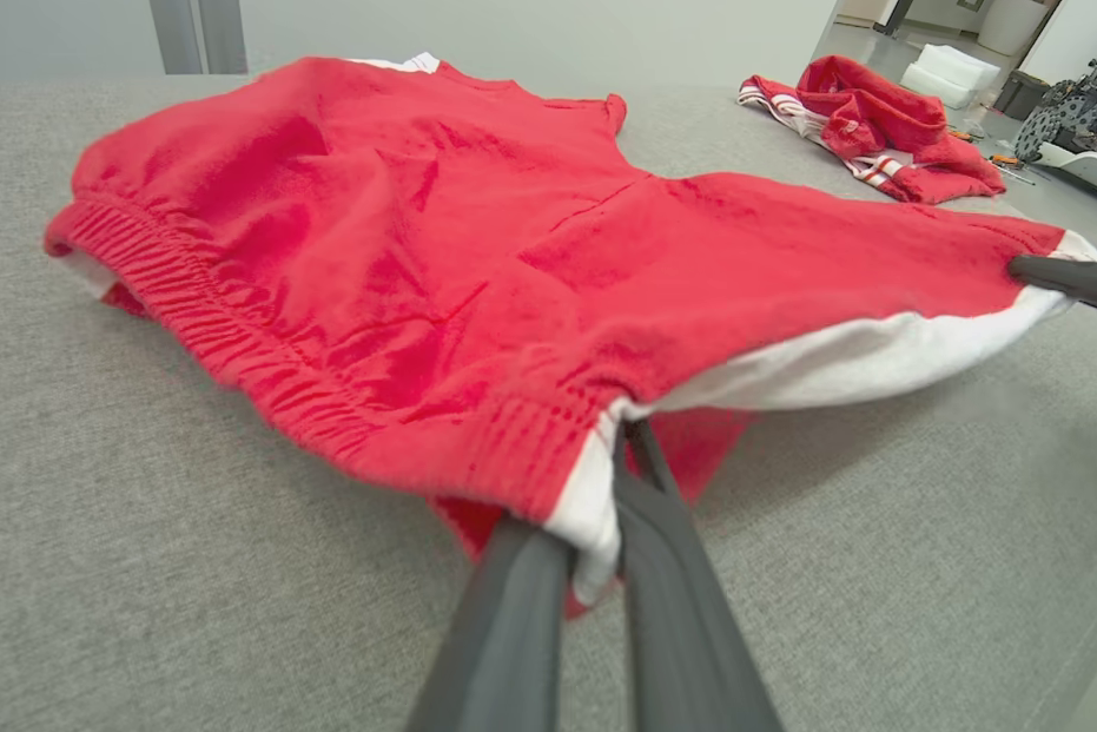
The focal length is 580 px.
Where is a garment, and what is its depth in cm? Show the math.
Position in the image: (877, 124)
Endpoints: (854, 173), (900, 87)
Apparent size = sqrt((900 - 854)^2 + (173 - 87)^2) = 98 px
True size: about 6.8 cm
Distance from the camera = focal length * true size / apparent size = 580 * 6.8 / 98 = 40.2 cm
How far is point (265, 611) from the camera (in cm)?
12.9
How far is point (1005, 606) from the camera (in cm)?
19.7
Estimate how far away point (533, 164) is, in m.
0.295
